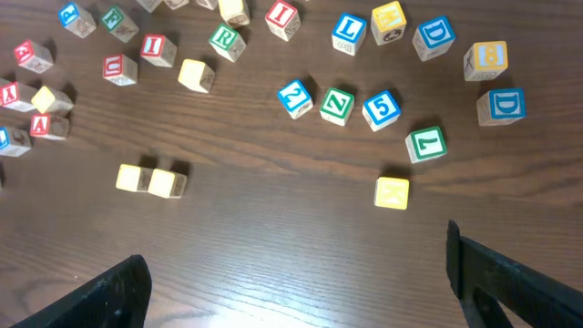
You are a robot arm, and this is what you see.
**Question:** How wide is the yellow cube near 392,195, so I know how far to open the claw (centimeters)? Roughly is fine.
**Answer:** 3 cm

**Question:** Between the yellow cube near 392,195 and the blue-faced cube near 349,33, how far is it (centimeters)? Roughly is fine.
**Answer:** 19 cm

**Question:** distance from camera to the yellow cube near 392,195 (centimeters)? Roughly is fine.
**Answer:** 30 cm

